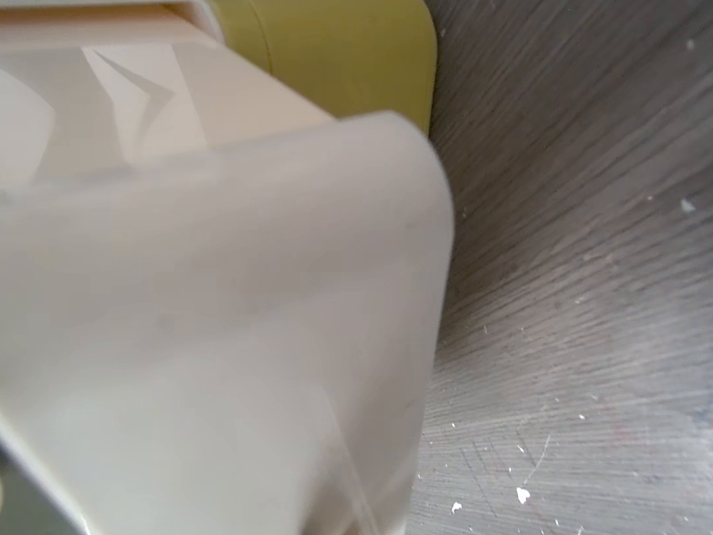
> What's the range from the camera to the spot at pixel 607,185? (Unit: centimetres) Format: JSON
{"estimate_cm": 11.7}
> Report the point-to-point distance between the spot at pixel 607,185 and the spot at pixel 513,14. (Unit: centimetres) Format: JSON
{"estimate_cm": 5.4}
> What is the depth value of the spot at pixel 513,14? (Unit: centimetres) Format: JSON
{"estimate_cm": 12.9}
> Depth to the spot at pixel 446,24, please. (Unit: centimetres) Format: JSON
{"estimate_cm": 15.3}
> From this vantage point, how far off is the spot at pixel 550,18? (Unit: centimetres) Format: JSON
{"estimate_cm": 12.0}
